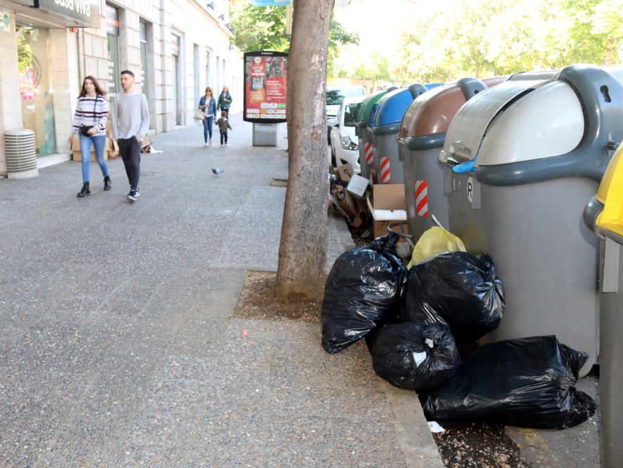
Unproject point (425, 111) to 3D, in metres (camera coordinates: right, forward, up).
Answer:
(1.01, 5.83, 1.09)

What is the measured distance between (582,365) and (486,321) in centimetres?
60

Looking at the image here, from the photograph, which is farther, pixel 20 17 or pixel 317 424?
pixel 20 17

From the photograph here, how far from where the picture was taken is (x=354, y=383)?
382 cm

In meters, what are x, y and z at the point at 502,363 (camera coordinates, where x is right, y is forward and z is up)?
(1.03, 3.53, -0.70)

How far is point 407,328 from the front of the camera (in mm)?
3716

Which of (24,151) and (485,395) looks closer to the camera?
(485,395)

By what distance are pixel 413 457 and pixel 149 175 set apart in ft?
32.8

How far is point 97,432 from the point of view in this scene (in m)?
3.20

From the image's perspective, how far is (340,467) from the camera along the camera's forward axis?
117 inches

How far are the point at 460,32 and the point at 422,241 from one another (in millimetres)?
38517

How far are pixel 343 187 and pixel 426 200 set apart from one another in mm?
3269

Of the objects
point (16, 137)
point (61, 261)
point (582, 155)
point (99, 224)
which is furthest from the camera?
point (16, 137)

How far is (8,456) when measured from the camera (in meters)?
2.97

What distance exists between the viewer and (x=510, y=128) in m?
3.81

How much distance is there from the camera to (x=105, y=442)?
3117 mm

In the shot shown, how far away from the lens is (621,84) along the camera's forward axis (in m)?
3.80

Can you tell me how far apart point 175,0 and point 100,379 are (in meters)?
23.0

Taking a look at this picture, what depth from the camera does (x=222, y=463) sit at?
2.97 metres

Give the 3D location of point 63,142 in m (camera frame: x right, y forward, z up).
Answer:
(-5.38, 14.17, 1.98)

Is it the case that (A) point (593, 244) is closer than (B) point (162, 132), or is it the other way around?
(A) point (593, 244)

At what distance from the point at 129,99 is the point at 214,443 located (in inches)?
285

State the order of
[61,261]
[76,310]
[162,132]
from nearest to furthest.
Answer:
[76,310], [61,261], [162,132]
